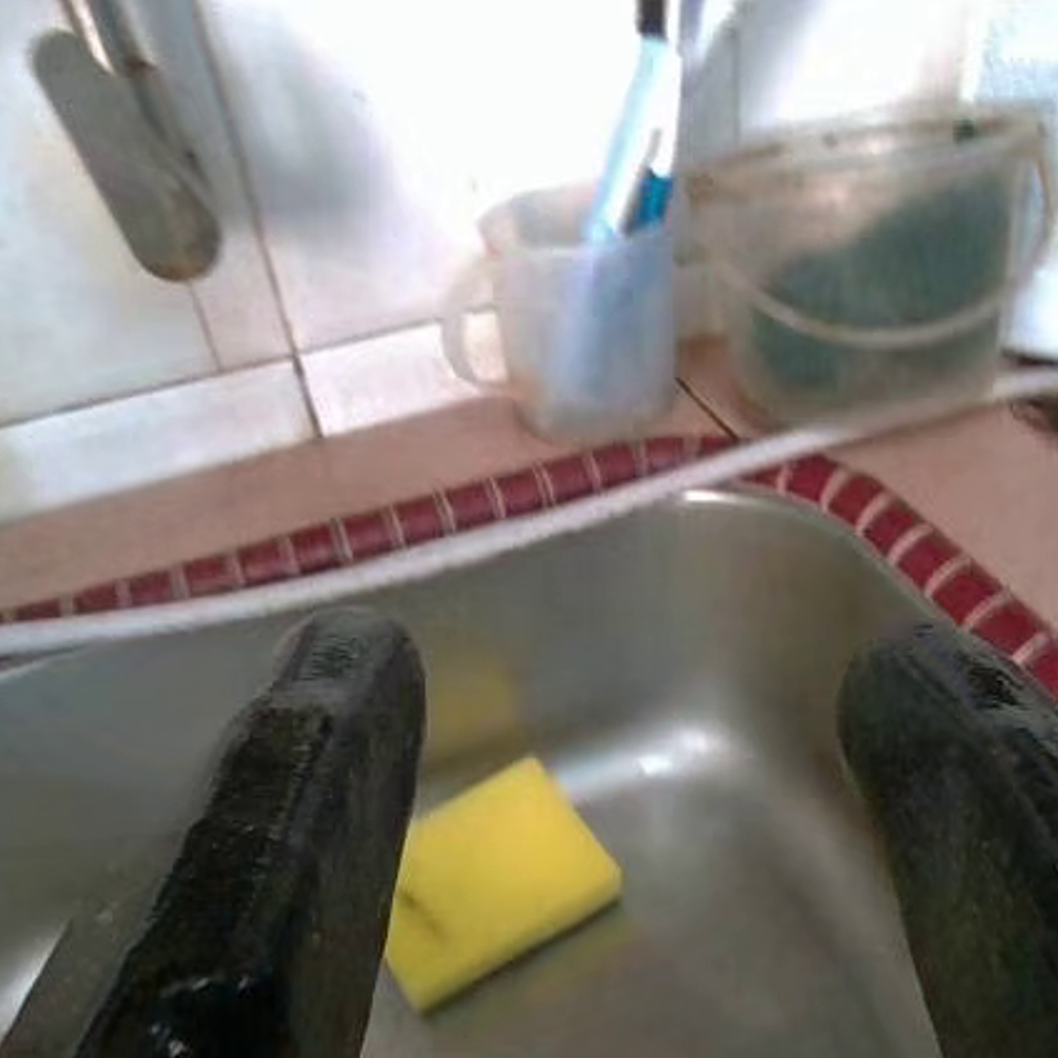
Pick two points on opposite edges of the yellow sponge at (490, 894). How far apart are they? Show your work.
True size ≈ 6.8 cm
Edge pixels: (440, 806), (525, 953)
Apparent size = √((525 − 440)² + (953 − 806)²) = 170 px
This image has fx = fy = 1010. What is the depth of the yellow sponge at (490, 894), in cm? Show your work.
Distance = focal length × true size ÷ apparent size = 1010 × 6.8 ÷ 170 = 40.4 cm
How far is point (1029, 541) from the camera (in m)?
0.317
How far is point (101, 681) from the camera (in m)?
0.339
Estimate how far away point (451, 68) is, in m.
0.354
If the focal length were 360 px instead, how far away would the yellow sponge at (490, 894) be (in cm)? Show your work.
Distance = focal length × true size ÷ apparent size = 360 × 6.8 ÷ 170 = 14.4 cm
